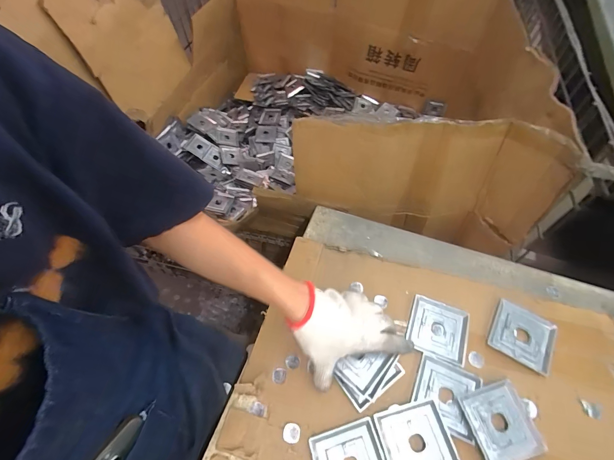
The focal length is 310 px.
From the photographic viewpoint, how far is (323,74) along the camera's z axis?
1392mm

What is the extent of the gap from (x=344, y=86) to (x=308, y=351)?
1.284 m

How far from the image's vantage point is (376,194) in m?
0.737

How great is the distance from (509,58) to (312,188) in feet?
2.851

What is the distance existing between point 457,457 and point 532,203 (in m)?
0.497

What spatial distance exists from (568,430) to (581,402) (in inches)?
1.75

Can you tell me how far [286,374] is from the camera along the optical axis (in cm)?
47.1

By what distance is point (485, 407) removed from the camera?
43.8 cm

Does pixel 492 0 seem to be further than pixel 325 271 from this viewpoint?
Yes

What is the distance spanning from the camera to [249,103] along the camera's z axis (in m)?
1.453

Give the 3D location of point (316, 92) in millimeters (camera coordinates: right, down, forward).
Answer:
(43, -617, 1377)

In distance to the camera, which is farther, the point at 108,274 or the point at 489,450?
the point at 489,450

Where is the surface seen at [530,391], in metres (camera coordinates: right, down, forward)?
(0.331, 0.239, 0.456)

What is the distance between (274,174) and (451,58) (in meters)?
0.802

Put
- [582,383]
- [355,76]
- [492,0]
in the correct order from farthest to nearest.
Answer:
[355,76]
[492,0]
[582,383]

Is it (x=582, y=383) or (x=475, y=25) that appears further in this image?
(x=475, y=25)

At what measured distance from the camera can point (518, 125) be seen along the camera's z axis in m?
0.566

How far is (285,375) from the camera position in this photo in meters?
0.470

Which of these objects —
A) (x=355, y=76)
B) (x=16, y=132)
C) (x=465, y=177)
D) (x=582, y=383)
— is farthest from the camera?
(x=355, y=76)

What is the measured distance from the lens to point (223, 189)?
1.098 metres

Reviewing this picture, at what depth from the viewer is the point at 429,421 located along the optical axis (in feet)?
1.397

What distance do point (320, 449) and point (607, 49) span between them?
1.310 metres

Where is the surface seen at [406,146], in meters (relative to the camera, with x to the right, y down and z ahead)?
(0.207, -0.174, 0.639)
